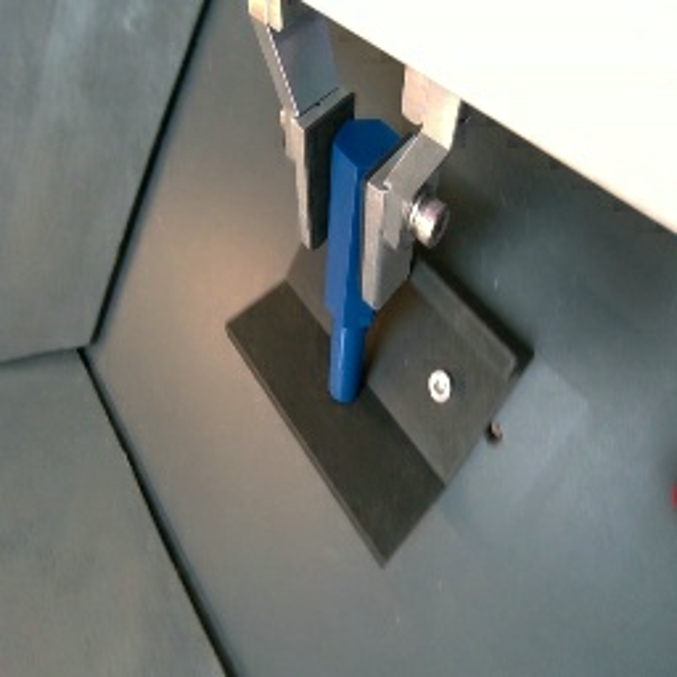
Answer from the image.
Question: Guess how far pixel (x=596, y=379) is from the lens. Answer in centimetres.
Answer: 16.1 cm.

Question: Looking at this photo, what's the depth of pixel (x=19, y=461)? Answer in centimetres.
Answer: 32.0 cm.

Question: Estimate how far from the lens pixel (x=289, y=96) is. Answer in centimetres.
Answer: 12.3 cm.

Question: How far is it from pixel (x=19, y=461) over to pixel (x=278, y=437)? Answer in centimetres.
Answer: 22.7 cm.

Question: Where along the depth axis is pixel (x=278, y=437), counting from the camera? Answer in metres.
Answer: 0.247 m.

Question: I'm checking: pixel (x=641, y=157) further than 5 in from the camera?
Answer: No.

